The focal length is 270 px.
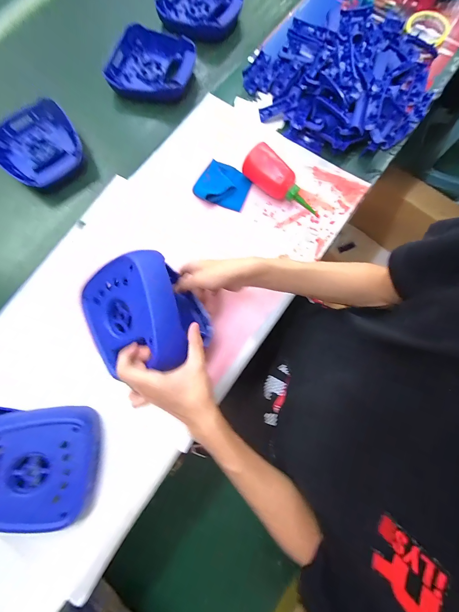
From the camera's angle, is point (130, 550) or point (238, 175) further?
point (130, 550)

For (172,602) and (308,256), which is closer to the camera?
(308,256)

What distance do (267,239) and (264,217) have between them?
44 mm

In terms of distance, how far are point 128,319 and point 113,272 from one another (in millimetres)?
68

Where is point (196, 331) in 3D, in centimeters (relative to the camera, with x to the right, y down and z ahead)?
(-4.3, 3.3, 34.9)

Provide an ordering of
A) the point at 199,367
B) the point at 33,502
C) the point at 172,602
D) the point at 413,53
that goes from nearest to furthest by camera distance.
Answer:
1. the point at 199,367
2. the point at 33,502
3. the point at 413,53
4. the point at 172,602

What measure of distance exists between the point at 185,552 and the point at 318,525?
124.2 centimetres

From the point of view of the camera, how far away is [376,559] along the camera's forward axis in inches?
8.11

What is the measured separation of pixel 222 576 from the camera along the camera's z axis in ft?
3.87

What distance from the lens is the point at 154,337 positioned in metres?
0.34

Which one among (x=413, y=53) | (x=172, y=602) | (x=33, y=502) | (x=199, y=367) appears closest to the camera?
(x=199, y=367)

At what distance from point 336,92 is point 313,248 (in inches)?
12.30

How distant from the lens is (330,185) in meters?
0.54

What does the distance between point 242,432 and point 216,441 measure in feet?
0.85

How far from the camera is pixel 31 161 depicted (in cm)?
55.8

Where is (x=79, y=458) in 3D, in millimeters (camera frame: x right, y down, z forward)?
(-224, 229, 403)

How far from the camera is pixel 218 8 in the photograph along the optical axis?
62.1 centimetres

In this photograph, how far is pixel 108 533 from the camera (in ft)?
1.33

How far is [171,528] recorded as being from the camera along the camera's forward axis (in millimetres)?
1226

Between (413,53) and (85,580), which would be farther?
(413,53)

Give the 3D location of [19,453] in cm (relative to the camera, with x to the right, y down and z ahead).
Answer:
(-30.0, 21.0, 38.5)

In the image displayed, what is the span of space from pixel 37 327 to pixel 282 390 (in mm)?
505

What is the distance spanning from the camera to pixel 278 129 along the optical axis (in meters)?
0.57
